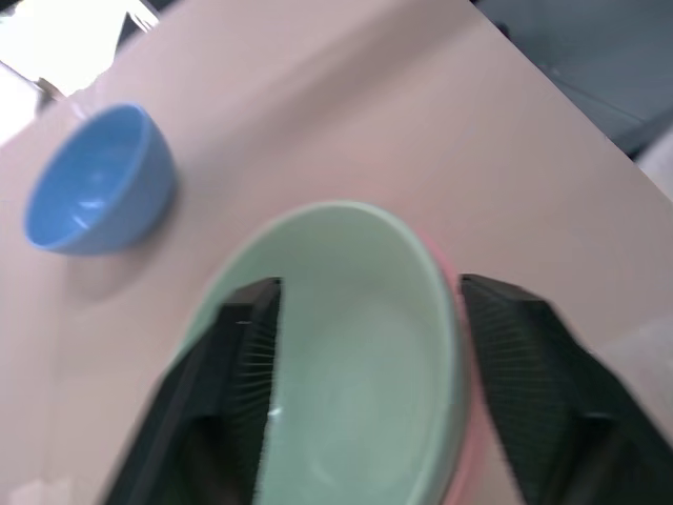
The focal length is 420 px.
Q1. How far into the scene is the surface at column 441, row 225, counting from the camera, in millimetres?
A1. It's 216 millimetres away.

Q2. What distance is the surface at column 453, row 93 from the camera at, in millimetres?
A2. Somewhere near 250 millimetres.

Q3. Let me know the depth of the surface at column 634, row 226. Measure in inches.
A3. Around 6.9 inches.

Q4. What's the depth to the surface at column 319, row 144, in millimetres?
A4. Depth: 288 millimetres.

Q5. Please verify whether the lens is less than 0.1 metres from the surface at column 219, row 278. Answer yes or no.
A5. no

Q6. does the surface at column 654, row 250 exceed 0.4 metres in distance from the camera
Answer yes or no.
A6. no

